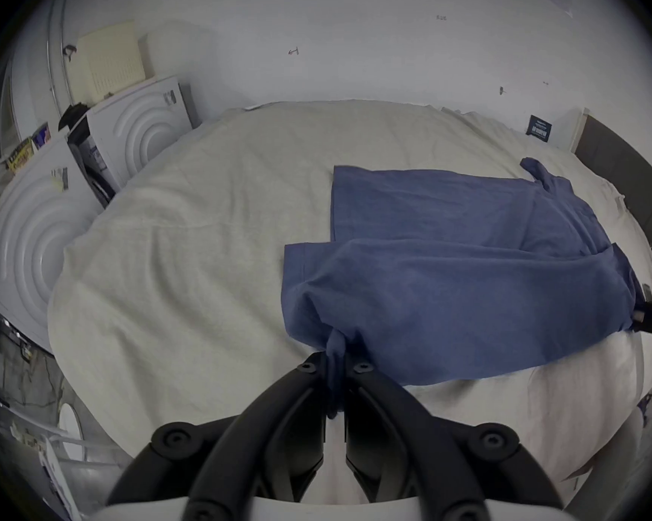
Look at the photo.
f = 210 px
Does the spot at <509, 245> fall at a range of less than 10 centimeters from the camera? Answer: no
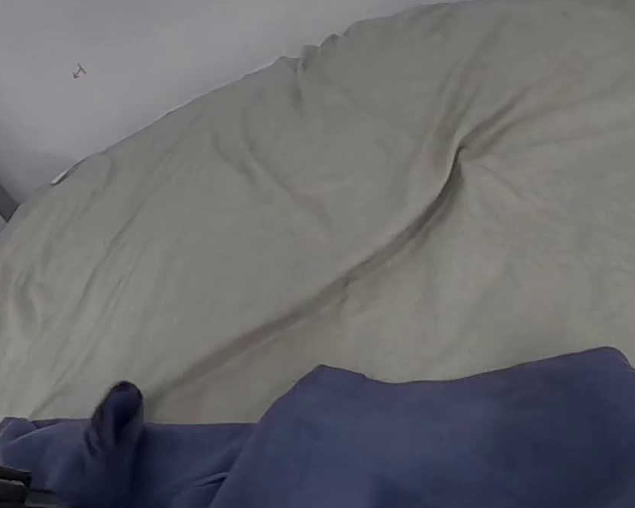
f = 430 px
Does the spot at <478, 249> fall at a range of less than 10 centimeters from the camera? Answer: no
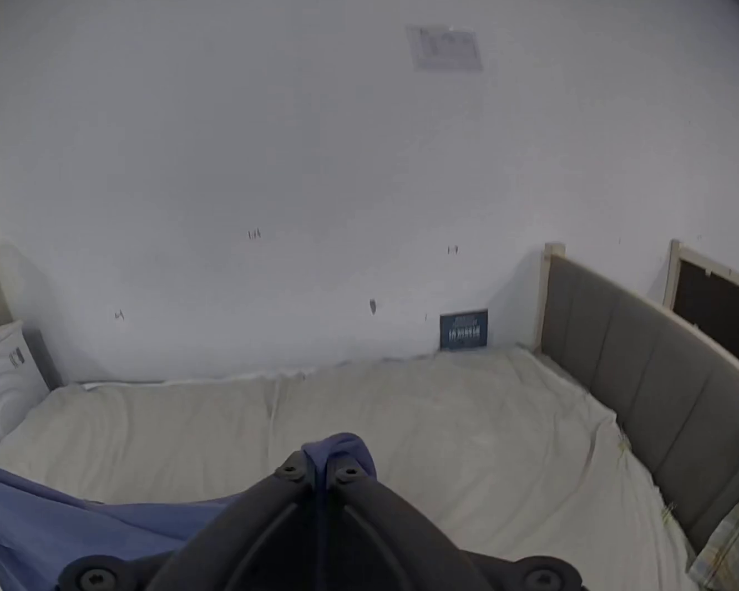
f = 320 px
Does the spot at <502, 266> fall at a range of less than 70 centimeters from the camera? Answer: no
